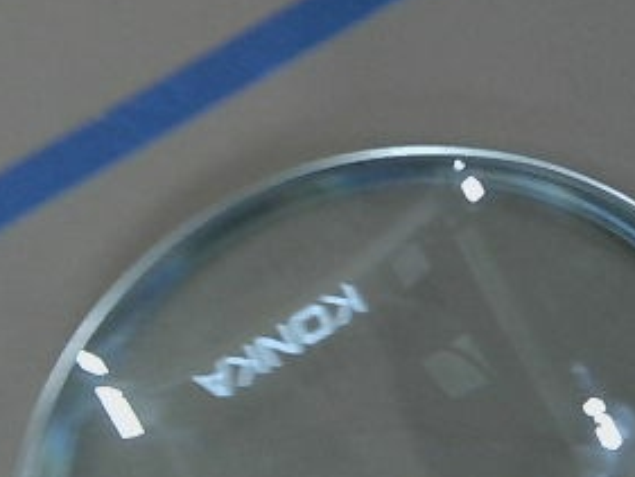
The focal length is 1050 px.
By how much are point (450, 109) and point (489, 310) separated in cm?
4.6

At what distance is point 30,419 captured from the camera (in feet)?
0.760

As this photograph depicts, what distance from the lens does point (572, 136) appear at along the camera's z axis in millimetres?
224

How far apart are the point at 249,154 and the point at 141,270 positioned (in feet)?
0.111

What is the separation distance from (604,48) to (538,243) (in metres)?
0.045

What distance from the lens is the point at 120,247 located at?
225 millimetres

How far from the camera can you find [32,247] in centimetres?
22.5

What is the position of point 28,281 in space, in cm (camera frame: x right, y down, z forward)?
(-6.1, 0.9, 22.6)

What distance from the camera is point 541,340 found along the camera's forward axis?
0.234m

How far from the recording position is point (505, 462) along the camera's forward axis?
23.8cm

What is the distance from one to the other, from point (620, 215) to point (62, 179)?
120 mm

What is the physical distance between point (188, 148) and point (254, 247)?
2.5cm

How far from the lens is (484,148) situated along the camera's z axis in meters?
0.225

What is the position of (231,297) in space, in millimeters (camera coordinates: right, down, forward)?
(-18, 13, 229)

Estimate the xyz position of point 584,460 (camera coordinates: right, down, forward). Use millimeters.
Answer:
(61, 51, 239)

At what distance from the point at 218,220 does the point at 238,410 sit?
0.140 feet

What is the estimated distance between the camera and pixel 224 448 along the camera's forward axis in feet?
0.772

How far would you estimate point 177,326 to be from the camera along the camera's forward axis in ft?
0.753
